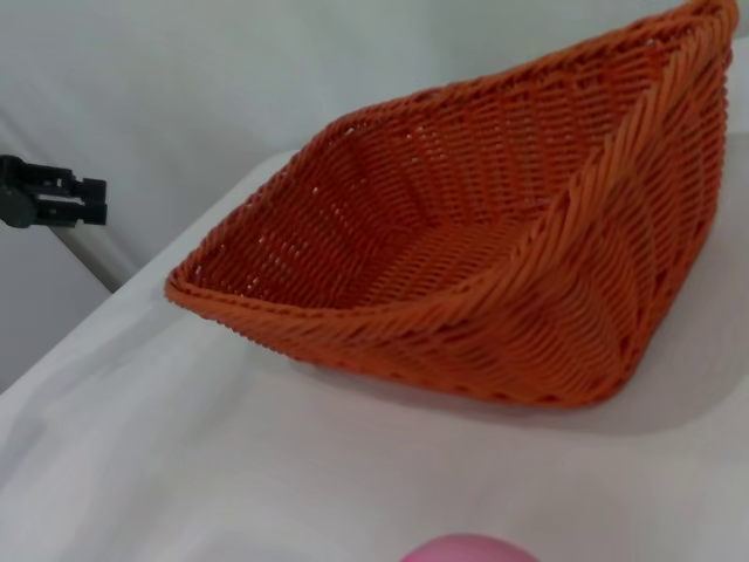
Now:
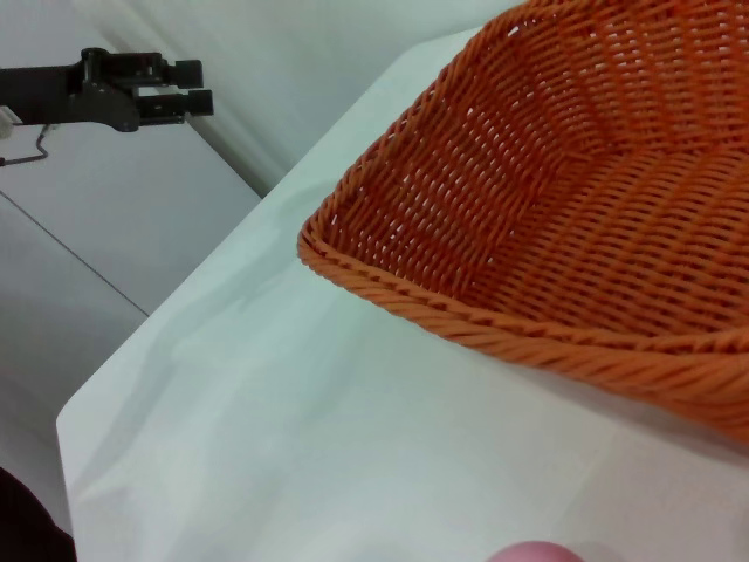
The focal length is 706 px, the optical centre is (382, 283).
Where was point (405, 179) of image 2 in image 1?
[260, 240]
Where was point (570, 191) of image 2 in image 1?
[395, 253]
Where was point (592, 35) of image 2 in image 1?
[408, 136]
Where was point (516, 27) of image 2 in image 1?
[351, 128]
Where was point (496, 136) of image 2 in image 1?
[337, 210]
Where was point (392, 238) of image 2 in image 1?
[249, 287]
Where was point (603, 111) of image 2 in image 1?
[419, 194]
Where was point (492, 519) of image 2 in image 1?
[325, 497]
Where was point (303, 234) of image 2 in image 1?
[170, 280]
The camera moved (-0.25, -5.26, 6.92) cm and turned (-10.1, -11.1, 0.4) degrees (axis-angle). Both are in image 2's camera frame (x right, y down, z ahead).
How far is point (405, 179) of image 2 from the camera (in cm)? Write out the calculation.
In image 1: (260, 240)
Lens distortion: small
With the camera's turn undone = (260, 240) rotated by (10.1, 11.1, -0.4) degrees = (396, 114)
Disparity in y = 114 - 179 = -65 px
Pixels from centre = 114 - 283 = -169 px
Depth = (focal length * move down - pixels from centre * move ahead) / disparity = (706 * (-5.26) - (-169) * 6.92) / (-65) = (-3713.56 - (-1169.48)) / (-65) = -2544.08 / (-65) = 39.1 cm
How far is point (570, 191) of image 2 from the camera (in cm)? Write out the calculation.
In image 1: (395, 253)
Lens distortion: small
With the camera's turn undone = (395, 253) rotated by (10.1, 11.1, -0.4) degrees = (536, 123)
Disparity in y = 123 - 191 = -68 px
Pixels from centre = 123 - 283 = -160 px
Depth = (focal length * move down - pixels from centre * move ahead) / disparity = (706 * (-5.26) - (-160) * 6.92) / (-68) = (-3713.56 - (-1107.2)) / (-68) = -2606.36 / (-68) = 38.3 cm
